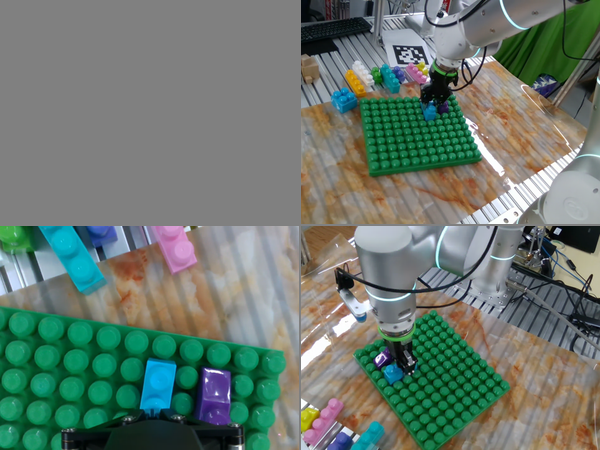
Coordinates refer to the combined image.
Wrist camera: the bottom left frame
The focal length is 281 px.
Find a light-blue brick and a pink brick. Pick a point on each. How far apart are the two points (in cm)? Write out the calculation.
Light-blue brick: at (157, 384), depth ≈ 28.7 cm
Pink brick: at (175, 248), depth ≈ 31.3 cm
Difference across the image ≈ 14.9 cm
Depth difference = 31.3 - 28.7 = 2.6 cm
Straight-line distance = √(difference across the image² + depth difference²) = √(14.9² + 2.6²) = 15.1 cm
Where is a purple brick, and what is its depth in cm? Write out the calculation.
Position in the image: (213, 395)
Edge pixels: (197, 394), (230, 399)
Span in pixels = √((230 - 197)² + (399 - 394)²) = 33 px
Actual span ≈ 3.5 cm
Depth = focal length · actual span / span in pixels = 281 · 3.5 / 33 = 29.8 cm
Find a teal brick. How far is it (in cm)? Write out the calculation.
Position in the image: (71, 257)
Edge pixels: (61, 262), (85, 246)
Span in pixels = √((85 - 61)² + (262 - 246)²) = 29 px
Actual span ≈ 3.1 cm
Depth = focal length · actual span / span in pixels = 281 · 3.1 / 29 = 30.0 cm
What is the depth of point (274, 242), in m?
0.357
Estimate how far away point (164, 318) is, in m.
0.356
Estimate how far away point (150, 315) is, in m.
0.355
